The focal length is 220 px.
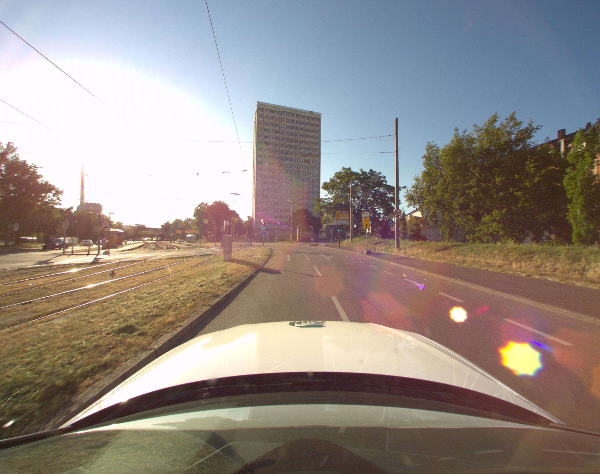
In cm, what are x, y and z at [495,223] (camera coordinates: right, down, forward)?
(1448, -88, 1702)

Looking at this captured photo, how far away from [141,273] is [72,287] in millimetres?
2713

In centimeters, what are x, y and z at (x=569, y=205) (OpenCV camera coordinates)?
(1295, -147, 1096)

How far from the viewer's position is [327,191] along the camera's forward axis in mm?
56102

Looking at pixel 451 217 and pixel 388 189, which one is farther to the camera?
pixel 388 189

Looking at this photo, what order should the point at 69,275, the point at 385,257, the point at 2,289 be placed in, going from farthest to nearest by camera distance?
the point at 385,257, the point at 69,275, the point at 2,289

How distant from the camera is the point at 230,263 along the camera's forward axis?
1241 centimetres

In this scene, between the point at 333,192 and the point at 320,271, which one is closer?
the point at 320,271

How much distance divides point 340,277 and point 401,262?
5287mm

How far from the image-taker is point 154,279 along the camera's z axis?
329 inches

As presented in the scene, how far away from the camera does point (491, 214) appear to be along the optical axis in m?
18.4

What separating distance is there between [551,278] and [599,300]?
270cm

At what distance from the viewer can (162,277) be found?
828 cm

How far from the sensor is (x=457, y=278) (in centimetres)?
748

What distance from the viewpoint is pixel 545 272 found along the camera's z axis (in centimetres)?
758

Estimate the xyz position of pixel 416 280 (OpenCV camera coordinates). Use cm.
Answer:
(389, 151, 774)

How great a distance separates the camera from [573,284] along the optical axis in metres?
6.28

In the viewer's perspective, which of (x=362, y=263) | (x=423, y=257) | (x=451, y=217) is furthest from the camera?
(x=451, y=217)

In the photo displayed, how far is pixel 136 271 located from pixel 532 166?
1021 inches

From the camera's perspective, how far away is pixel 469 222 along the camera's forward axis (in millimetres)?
23303

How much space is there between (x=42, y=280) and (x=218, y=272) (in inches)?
230

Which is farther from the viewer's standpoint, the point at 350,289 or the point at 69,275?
the point at 69,275

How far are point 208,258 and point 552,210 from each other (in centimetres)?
2666
